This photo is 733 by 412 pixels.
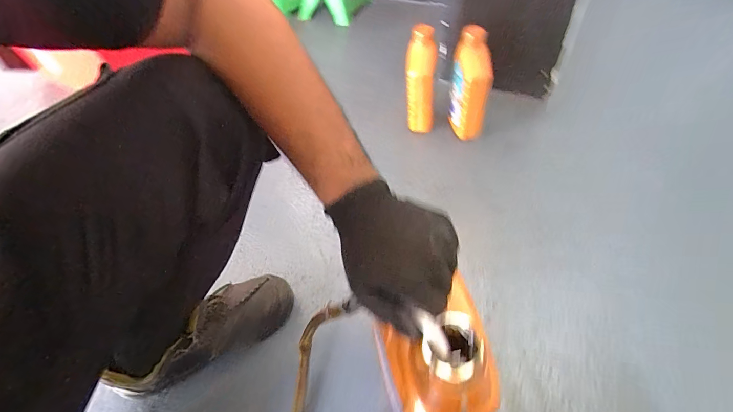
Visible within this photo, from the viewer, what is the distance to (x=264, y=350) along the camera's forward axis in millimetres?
560

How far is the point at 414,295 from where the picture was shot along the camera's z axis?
0.888 ft

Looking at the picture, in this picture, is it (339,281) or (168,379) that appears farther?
(339,281)

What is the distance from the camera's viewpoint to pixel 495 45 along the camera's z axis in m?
1.079

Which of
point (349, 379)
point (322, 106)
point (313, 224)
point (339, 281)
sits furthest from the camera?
point (313, 224)

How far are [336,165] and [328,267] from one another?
393 mm

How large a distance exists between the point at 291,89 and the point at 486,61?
63.1cm

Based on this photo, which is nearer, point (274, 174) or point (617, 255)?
point (617, 255)

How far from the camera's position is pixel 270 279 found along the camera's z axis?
22.54 inches

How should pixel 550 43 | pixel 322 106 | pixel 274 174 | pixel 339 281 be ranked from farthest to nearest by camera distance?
pixel 550 43
pixel 274 174
pixel 339 281
pixel 322 106

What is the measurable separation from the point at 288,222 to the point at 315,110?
46.8 centimetres

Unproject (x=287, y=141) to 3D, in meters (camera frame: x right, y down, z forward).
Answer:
(-0.070, -0.057, 0.298)

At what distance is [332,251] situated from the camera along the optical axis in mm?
665

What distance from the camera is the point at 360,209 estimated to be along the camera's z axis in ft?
0.969

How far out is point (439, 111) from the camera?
95.5 cm

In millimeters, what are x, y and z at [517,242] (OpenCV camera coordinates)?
(292, 71, 655)

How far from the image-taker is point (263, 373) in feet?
1.781

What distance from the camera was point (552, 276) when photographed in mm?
619

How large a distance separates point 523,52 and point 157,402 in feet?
4.090

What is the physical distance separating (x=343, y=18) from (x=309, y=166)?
1258mm

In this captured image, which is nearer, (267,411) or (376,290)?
(376,290)

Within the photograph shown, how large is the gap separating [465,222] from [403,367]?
0.423 m

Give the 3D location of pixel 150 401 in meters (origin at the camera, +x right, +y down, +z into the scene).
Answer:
(-0.331, 0.300, 0.518)
